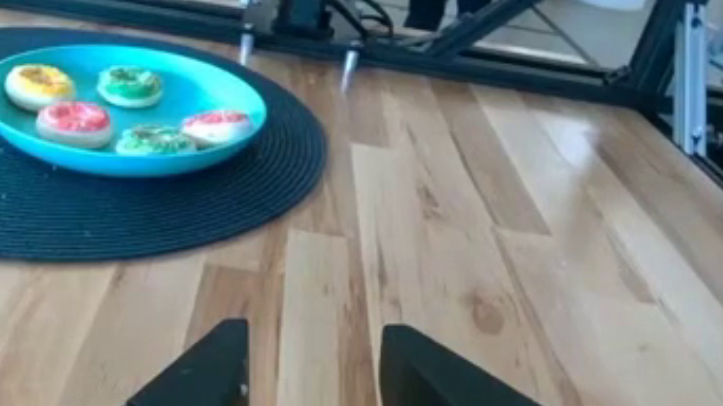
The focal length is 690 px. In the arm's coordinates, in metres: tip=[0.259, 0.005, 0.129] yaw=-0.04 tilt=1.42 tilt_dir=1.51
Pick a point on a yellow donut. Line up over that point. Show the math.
Yellow donut: pixel (39, 85)
Spot straight below the gripper: below the picture
Error right in the picture ≈ -0.166 m
Error up in the picture ≈ 0.401 m
Picture right, in the arm's axes = (cos(yaw), sin(yaw)) = (cos(-0.04), sin(-0.04)) = (0.999, -0.040)
Picture up, in the arm's axes = (-sin(yaw), cos(yaw)) = (0.040, 0.999)
Move = error right · picture right + error up · picture up = -0.166 · (0.999, -0.040) + 0.401 · (0.040, 0.999) = (-0.150, 0.407) m
Target = tip + move = (0.259, 0.005) + (-0.150, 0.407) = (0.109, 0.412) m
Length of the move = √((-0.150)² + 0.407²) = 0.434 m
Lined up before moving (within 0.02 m)? 0.434 ≥ 0.02, so no
